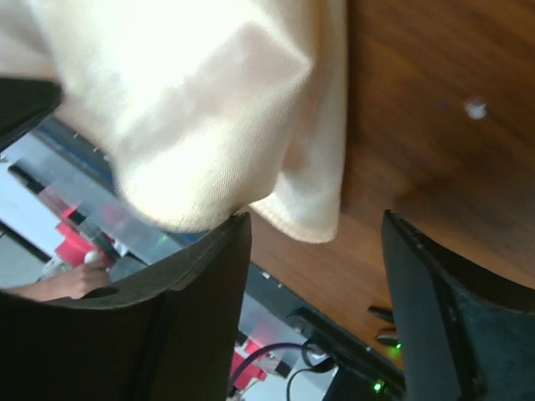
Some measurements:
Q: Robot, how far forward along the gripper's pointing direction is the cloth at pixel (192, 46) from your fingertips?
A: 0.021 meters
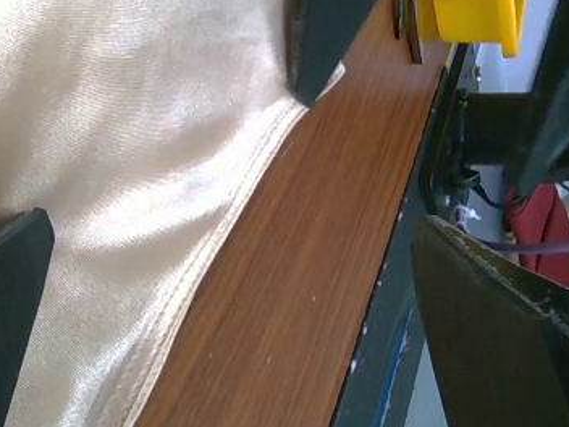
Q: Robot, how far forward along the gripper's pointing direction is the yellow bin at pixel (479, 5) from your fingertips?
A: 0.314 meters
